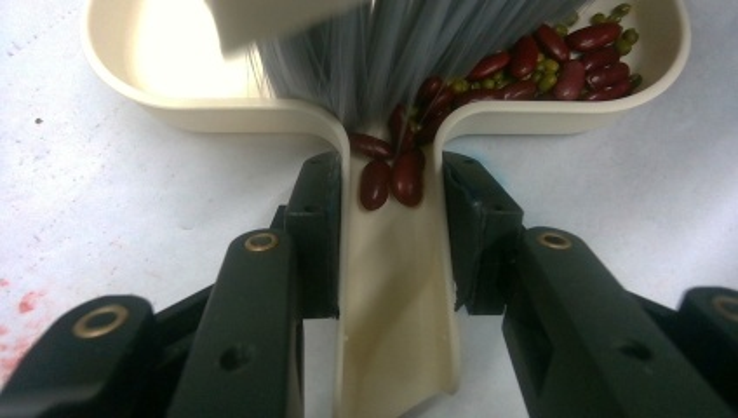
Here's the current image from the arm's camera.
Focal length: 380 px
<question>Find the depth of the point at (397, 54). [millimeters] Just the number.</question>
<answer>95</answer>
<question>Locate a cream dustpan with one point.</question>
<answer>(176, 60)</answer>
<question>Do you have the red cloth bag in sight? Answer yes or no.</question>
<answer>No.</answer>
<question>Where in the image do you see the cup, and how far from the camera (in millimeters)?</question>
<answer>Not in this picture.</answer>
